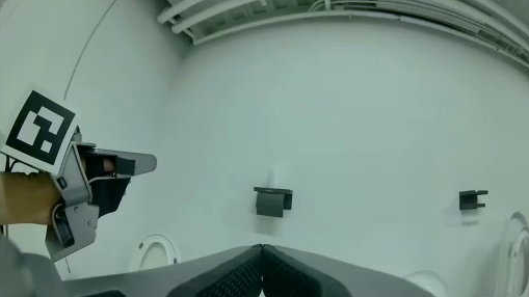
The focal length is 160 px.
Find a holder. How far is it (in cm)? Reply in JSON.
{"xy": [271, 199], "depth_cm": 72.5}
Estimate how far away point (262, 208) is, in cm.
73.2
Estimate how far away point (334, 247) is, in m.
0.684
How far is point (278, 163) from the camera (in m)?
0.850
